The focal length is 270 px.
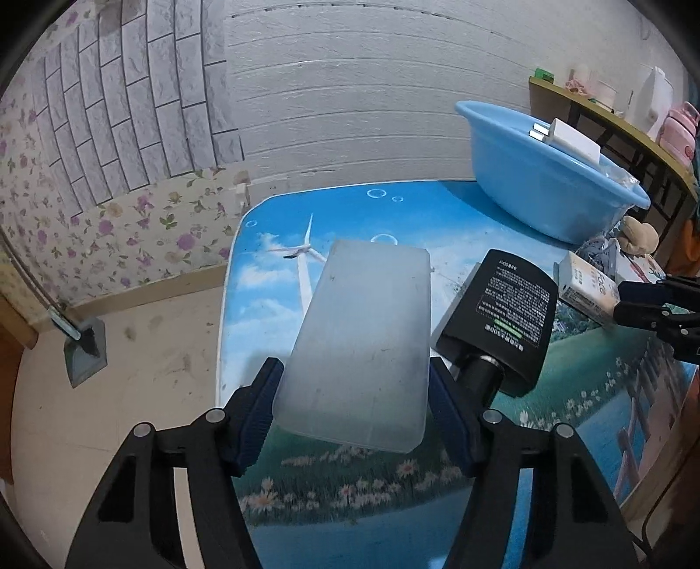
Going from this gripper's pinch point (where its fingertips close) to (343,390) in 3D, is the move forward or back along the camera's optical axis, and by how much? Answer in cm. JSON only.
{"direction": "back", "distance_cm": 3.2}

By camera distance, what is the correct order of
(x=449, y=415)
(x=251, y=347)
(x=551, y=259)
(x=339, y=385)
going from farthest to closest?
1. (x=551, y=259)
2. (x=251, y=347)
3. (x=339, y=385)
4. (x=449, y=415)

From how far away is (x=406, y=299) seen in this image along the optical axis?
5.11 inches

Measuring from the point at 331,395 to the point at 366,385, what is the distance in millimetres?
14

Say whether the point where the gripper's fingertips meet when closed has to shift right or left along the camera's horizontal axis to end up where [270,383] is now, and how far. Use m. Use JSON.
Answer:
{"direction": "left", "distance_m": 0.030}

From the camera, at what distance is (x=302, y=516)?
8.7cm

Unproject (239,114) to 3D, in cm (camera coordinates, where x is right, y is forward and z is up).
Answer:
(-27.1, 50.2, 42.9)

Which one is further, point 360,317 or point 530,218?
point 530,218

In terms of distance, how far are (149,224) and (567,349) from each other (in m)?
0.947

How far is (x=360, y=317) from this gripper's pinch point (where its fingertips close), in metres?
0.025

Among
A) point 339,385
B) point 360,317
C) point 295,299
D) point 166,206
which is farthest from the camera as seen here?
point 166,206

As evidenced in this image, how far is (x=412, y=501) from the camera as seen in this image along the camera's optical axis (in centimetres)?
9.1

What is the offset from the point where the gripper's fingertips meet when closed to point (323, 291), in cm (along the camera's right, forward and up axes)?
(-1.4, 0.1, 3.5)

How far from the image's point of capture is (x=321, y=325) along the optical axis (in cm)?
11.8

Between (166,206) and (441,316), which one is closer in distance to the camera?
(441,316)

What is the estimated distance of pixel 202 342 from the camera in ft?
2.429

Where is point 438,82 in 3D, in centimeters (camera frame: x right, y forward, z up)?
(23.4, 53.2, 56.8)

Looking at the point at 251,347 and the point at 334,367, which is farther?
the point at 251,347

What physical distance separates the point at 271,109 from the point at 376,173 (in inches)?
14.01

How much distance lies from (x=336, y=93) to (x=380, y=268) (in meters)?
0.611

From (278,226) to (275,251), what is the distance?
0.111ft

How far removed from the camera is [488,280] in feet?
0.482

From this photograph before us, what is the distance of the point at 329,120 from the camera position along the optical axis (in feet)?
1.892

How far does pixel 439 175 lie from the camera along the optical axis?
77.9 centimetres

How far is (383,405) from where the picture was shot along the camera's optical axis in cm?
9.5

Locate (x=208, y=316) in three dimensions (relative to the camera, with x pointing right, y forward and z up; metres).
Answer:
(-0.478, 0.800, -0.080)

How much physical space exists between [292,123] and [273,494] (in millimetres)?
701
